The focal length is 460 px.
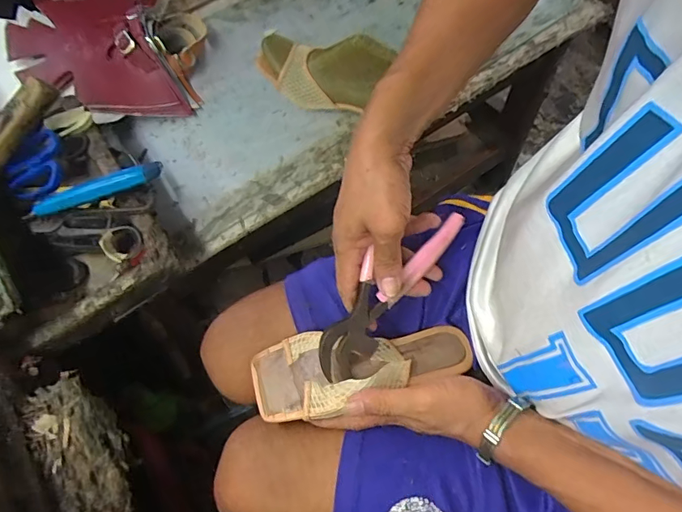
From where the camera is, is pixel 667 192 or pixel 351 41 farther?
pixel 351 41

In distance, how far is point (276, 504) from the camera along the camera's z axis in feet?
1.315

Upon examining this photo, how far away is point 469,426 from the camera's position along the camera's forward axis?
0.370 metres

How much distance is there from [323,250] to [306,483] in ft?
1.828

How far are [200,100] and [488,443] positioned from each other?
0.609 metres

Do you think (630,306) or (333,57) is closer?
(630,306)

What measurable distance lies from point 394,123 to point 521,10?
0.140 m

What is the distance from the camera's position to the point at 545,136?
1273 mm

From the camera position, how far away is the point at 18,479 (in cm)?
36.5

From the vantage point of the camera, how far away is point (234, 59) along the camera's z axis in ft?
2.434

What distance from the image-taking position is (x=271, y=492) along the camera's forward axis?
0.402 metres

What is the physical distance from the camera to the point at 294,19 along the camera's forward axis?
0.783 m

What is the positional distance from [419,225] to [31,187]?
467mm

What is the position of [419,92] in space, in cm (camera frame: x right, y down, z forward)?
(6.6, -13.6, 38.5)

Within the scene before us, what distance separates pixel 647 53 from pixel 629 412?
0.204m

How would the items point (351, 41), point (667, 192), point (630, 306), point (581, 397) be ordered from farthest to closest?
1. point (351, 41)
2. point (581, 397)
3. point (630, 306)
4. point (667, 192)

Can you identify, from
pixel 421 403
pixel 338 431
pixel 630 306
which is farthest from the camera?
pixel 338 431

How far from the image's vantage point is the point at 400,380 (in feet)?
1.419

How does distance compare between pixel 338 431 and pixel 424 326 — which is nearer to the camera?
pixel 338 431

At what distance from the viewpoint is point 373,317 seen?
1.380ft

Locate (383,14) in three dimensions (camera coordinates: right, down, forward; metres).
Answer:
(0.073, -0.412, 0.790)

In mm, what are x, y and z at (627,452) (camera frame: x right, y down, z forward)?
(194, 133, 313)

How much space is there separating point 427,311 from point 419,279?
49mm
